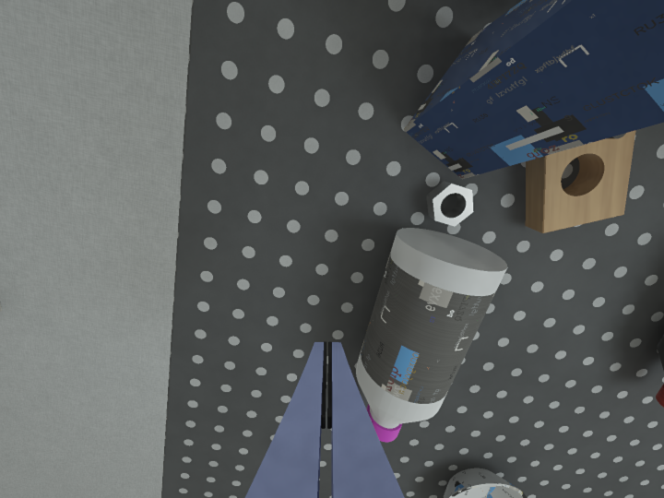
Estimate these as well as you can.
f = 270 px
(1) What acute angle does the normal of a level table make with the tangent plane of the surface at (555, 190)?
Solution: about 90°
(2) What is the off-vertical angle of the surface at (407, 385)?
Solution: about 73°
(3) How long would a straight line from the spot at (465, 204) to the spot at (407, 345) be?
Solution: about 3.9 inches
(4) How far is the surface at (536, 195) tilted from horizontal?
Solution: about 90°
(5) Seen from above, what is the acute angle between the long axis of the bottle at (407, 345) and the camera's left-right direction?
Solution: about 79°
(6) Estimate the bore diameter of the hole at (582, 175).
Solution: about 1.0 inches
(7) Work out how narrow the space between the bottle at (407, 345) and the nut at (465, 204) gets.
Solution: about 0.4 inches
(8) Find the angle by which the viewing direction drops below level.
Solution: about 68°
